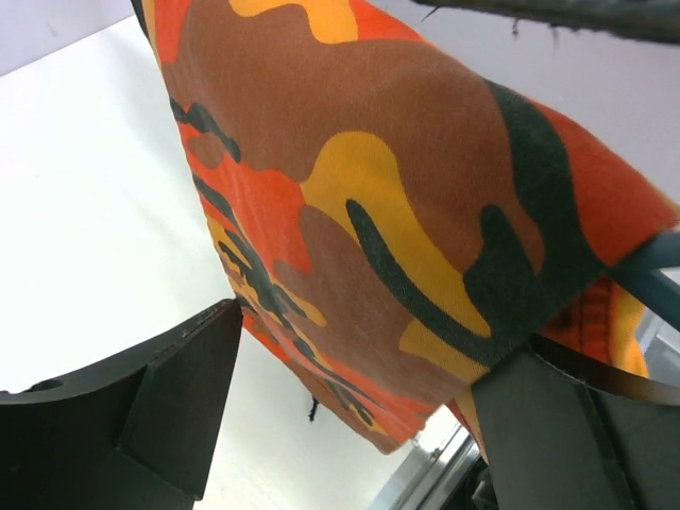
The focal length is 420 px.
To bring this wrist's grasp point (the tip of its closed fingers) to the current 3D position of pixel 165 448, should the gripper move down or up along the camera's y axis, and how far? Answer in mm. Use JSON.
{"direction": "down", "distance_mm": 24}

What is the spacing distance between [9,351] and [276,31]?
1.437ft

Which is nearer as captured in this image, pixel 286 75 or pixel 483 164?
pixel 483 164

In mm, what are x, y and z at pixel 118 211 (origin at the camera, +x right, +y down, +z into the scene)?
(-263, -51, 477)

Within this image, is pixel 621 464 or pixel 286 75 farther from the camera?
pixel 286 75

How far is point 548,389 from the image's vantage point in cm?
8.1

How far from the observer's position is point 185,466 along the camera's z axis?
102mm

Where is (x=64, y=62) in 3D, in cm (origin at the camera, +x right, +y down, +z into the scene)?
(-39.7, -27.3, 57.9)

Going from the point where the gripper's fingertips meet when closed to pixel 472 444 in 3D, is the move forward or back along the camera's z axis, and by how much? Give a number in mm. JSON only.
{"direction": "forward", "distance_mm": 247}

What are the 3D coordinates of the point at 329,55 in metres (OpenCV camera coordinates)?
(-0.004, -0.056, 0.117)

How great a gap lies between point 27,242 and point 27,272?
0.123ft

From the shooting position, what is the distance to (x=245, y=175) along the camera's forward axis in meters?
0.160

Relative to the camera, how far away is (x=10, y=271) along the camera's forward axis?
435 mm

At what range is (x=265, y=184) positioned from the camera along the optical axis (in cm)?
15.1

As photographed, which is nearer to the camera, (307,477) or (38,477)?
(38,477)

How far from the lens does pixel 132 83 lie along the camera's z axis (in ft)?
1.869

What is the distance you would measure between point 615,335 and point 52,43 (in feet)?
2.474

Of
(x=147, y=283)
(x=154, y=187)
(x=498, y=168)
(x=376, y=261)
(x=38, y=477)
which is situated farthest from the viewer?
(x=154, y=187)

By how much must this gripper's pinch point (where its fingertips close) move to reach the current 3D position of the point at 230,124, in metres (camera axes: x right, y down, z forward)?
(-0.044, -0.068, 0.006)

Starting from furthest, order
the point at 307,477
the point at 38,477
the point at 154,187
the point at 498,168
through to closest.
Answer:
the point at 154,187 > the point at 307,477 > the point at 498,168 > the point at 38,477

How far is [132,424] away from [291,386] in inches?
13.44

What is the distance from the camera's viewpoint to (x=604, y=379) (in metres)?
0.075

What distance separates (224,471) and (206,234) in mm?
246

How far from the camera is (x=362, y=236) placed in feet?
0.386

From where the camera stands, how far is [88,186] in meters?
0.490

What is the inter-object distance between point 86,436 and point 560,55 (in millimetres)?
465

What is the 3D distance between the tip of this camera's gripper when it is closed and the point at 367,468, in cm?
29.0
